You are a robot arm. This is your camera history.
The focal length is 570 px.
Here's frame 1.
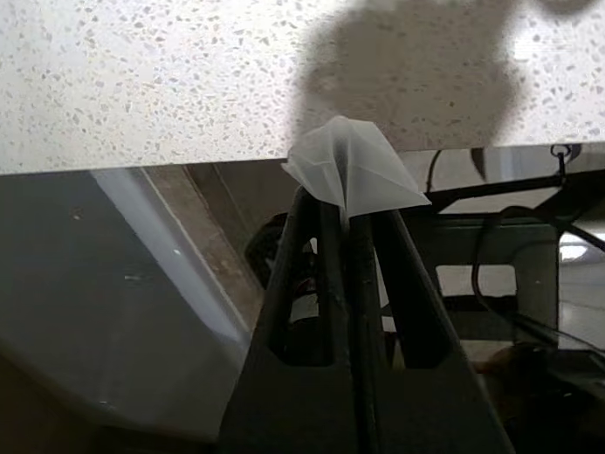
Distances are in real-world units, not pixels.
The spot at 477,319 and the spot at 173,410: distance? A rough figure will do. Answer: 1133 millimeters
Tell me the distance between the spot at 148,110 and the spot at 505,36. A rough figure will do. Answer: 195 millimeters
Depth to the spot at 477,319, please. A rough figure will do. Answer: 421 millimeters
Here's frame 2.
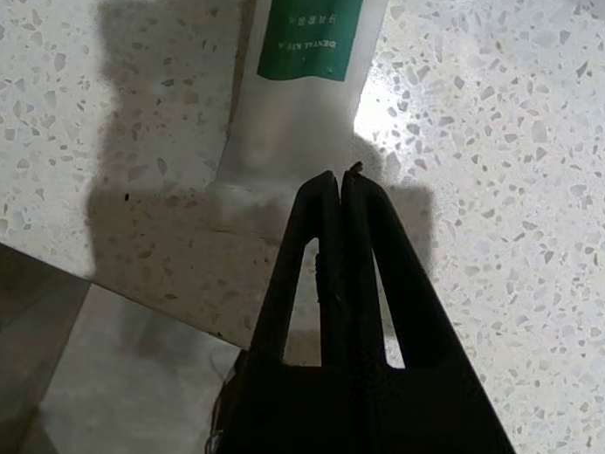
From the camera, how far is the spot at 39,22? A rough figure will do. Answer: 180 millimeters
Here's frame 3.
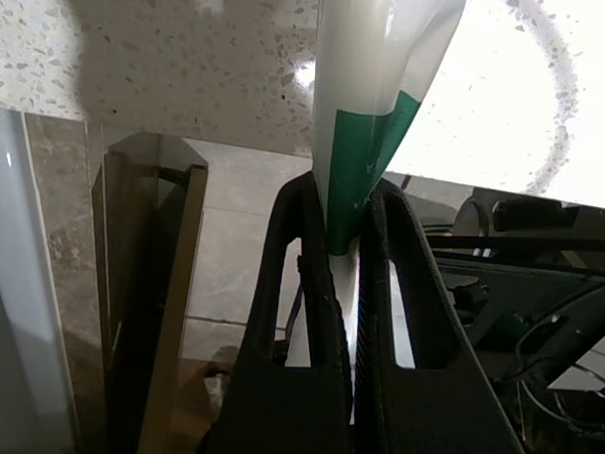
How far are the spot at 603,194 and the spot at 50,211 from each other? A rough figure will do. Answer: 568 millimeters
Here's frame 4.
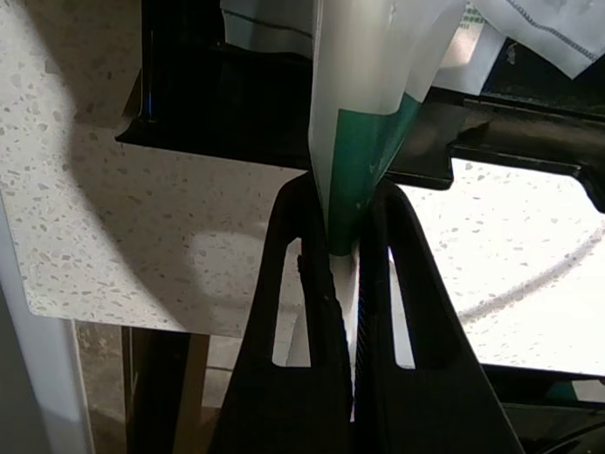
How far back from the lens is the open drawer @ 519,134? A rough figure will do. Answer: 167 millimeters
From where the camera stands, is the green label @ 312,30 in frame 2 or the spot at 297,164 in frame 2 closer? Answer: the green label @ 312,30 in frame 2
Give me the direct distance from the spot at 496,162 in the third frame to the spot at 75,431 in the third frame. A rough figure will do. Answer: 1020 millimeters
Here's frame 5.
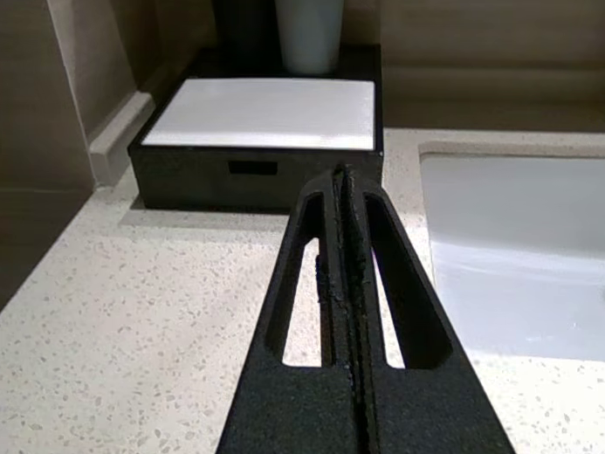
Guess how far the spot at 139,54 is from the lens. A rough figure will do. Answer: 638 millimeters
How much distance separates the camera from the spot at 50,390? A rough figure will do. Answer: 352 millimeters
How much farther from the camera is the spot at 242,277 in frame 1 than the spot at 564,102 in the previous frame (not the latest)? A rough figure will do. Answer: 736 millimeters
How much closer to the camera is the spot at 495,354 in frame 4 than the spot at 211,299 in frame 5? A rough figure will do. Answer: 100 millimeters
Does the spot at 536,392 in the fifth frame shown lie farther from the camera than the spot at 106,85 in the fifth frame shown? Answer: no
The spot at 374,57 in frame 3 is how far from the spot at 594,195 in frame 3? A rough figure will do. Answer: 245 millimeters
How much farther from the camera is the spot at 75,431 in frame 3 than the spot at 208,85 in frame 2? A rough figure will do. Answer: 869 millimeters
